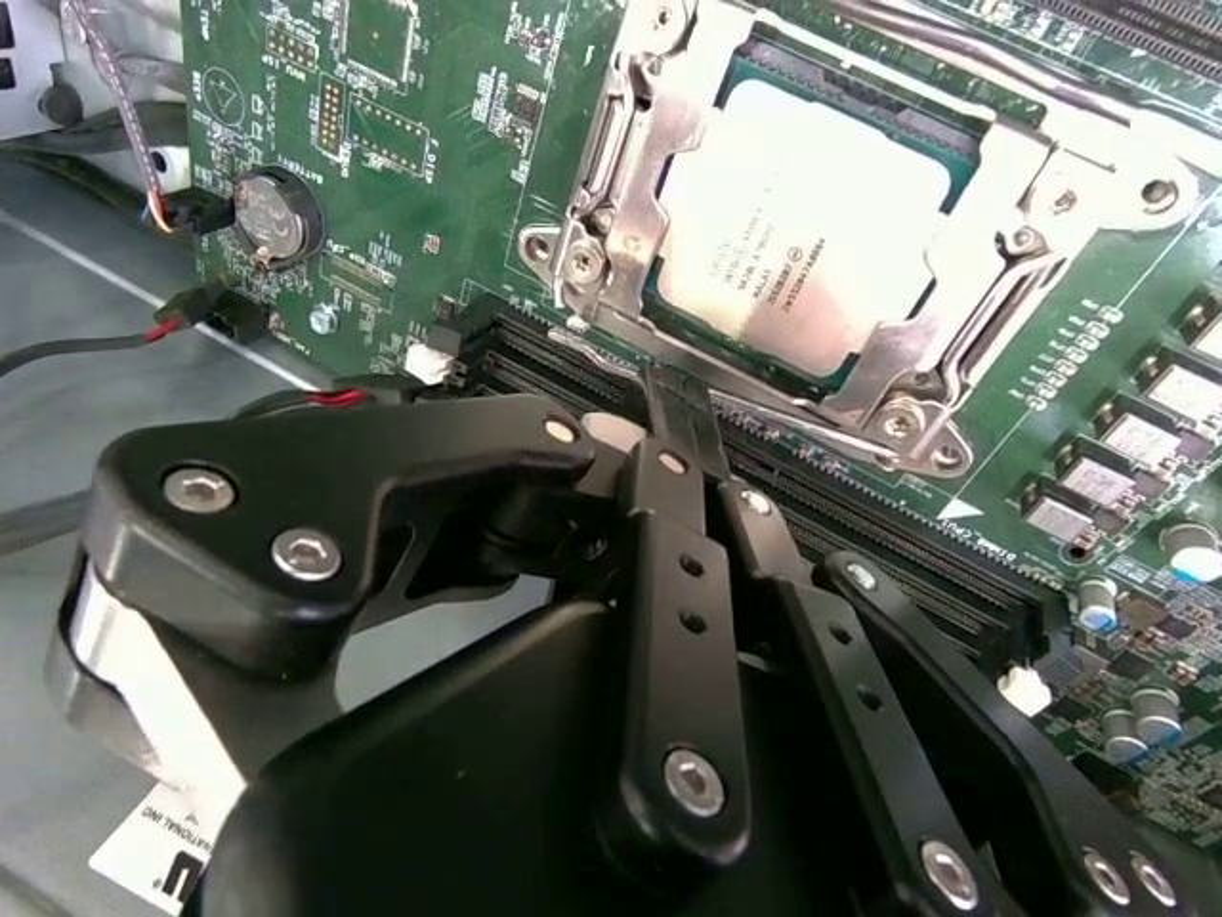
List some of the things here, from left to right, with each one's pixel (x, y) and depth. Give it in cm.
1. black cable connector: [201, 213]; 18.5 cm
2. black cable connector: [226, 312]; 20.0 cm
3. black cable connector: [388, 390]; 17.4 cm
4. green circuit board: [426, 134]; 15.8 cm
5. black memory slot: [988, 608]; 16.1 cm
6. metal CPU socket bracket: [1093, 163]; 11.3 cm
7. cylindrical capacitor: [1096, 608]; 14.5 cm
8. cylindrical capacitor: [1121, 742]; 16.0 cm
9. cylindrical capacitor: [1156, 711]; 15.4 cm
10. cylindrical capacitor: [1192, 551]; 13.2 cm

